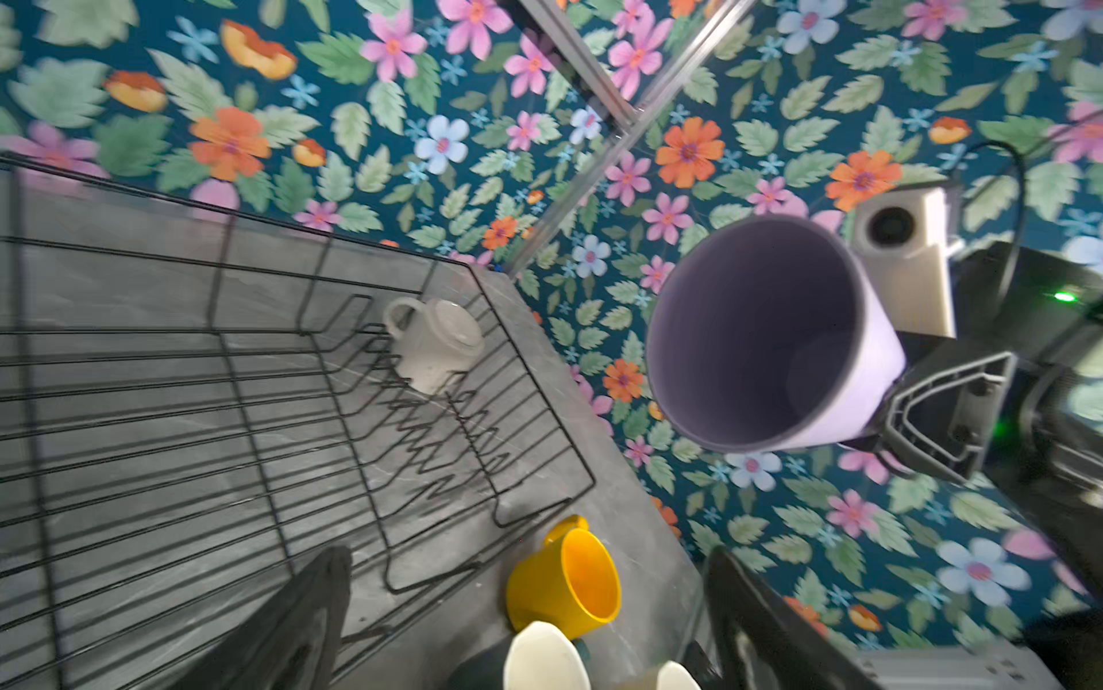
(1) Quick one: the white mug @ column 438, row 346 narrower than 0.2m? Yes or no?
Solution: yes
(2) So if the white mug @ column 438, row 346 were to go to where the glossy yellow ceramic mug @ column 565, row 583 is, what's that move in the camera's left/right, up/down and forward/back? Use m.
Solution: right by 0.135, down by 0.204, back by 0.077
